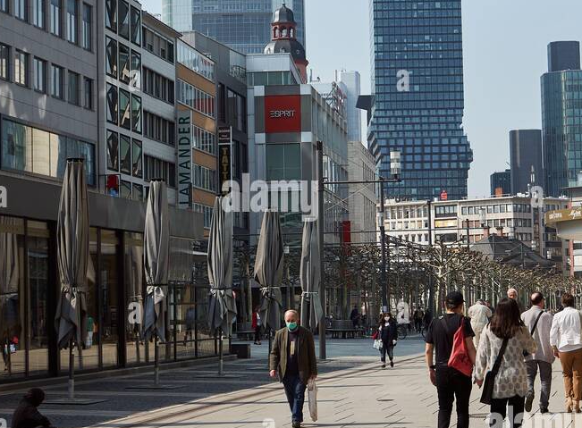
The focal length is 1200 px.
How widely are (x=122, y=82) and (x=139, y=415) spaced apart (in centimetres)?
4997

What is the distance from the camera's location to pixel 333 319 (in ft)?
248

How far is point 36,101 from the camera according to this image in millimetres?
54738

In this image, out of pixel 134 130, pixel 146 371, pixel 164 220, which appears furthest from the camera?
pixel 134 130

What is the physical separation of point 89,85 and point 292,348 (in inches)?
1814

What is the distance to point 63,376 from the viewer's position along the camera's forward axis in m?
28.6

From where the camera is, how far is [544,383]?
1793cm

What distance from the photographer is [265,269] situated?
32.2 metres

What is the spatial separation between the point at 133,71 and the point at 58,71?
1257cm

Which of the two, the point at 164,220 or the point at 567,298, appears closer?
the point at 567,298

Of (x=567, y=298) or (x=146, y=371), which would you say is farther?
(x=146, y=371)

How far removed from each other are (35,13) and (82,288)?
1372 inches

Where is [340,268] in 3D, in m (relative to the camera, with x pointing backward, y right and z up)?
(-77.14, 3.15, -3.51)

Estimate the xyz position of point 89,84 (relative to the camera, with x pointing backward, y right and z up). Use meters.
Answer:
(-61.33, -10.28, 6.62)

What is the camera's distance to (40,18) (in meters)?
55.8

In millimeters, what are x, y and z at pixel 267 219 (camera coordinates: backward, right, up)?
(-32561, -633, -148)

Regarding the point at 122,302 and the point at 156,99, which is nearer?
the point at 122,302

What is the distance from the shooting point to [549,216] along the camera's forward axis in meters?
62.3

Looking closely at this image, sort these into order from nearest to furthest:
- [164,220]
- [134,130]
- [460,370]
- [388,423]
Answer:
1. [460,370]
2. [388,423]
3. [164,220]
4. [134,130]

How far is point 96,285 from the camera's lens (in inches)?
1230

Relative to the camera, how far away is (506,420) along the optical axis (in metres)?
13.2

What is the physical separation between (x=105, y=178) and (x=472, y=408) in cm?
4489

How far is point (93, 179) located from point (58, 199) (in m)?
33.1
